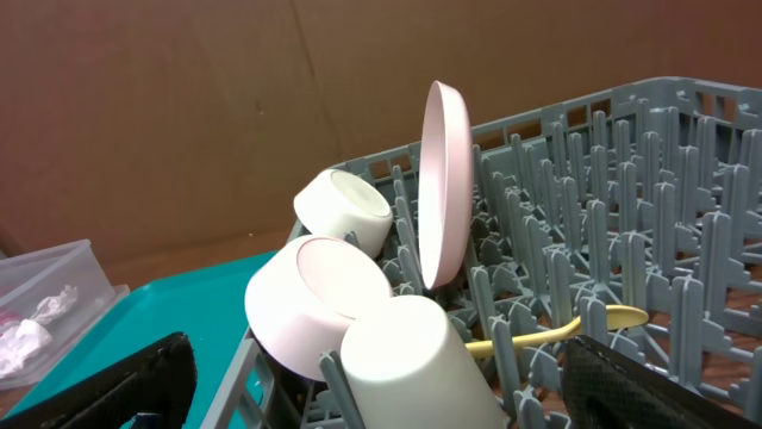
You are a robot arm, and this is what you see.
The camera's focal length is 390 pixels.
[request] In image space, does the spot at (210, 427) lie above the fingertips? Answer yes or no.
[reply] No
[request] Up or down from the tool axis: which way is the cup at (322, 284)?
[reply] Down
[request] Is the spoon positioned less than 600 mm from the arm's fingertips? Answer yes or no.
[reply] Yes
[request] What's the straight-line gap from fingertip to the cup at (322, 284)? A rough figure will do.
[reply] 188 mm
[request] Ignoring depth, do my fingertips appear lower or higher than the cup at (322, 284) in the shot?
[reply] Lower
